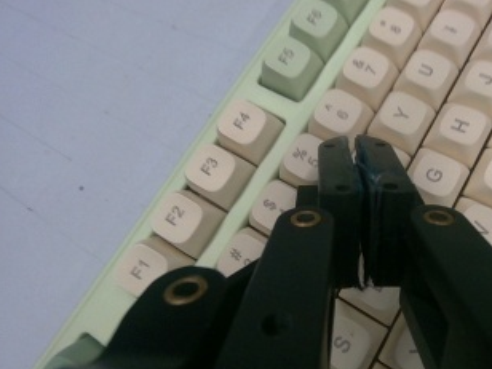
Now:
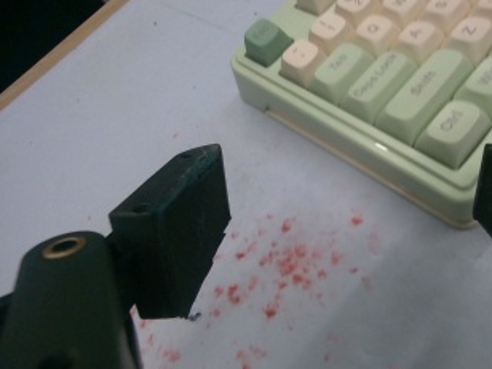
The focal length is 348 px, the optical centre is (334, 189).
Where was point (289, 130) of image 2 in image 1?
out of view
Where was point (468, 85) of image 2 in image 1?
out of view
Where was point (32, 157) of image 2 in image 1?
out of view
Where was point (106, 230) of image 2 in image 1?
out of view
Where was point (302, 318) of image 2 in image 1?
out of view
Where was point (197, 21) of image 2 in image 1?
out of view
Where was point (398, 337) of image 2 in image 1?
out of view
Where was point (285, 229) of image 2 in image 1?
out of view
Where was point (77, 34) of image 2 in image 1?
out of view
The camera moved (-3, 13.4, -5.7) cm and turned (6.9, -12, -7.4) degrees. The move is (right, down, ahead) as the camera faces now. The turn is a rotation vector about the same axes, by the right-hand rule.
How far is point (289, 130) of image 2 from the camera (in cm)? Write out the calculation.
In image 1: out of view, so can't triangulate
Depth by eye ≈ 18.3 cm
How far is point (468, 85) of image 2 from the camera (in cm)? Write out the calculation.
In image 1: out of view, so can't triangulate
Depth by eye ≈ 12.4 cm
